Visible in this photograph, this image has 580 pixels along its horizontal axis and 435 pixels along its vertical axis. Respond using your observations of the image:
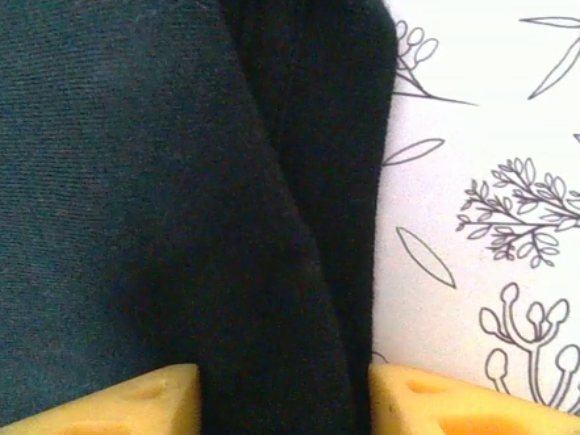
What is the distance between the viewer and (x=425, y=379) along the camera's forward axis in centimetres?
8.3

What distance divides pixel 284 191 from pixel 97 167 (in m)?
0.035

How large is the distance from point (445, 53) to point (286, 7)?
2.9 centimetres

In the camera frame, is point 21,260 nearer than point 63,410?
No

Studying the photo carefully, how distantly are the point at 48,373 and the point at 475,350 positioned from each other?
8.2cm

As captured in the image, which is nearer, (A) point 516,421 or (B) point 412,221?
(A) point 516,421

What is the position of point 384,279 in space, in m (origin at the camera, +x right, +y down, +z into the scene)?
(0.017, 0.011, 0.093)

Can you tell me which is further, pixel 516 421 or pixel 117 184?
pixel 117 184

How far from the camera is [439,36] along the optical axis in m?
0.088

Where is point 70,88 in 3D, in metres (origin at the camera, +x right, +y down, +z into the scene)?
(-0.040, -0.024, 0.092)

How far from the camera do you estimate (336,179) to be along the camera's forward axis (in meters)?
0.091

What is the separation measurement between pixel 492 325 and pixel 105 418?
64 millimetres

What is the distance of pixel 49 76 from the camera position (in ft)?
0.304

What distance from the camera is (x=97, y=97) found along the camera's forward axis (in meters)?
0.090

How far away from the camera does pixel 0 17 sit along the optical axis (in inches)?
3.72

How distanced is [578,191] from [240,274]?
58 mm

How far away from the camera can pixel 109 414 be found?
2.84 inches

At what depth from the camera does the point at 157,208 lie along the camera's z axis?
9.2 centimetres

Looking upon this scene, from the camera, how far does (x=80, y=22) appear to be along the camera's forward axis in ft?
0.293

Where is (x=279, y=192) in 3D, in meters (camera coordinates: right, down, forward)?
(-0.002, -0.004, 0.088)

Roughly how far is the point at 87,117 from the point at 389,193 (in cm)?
5.6
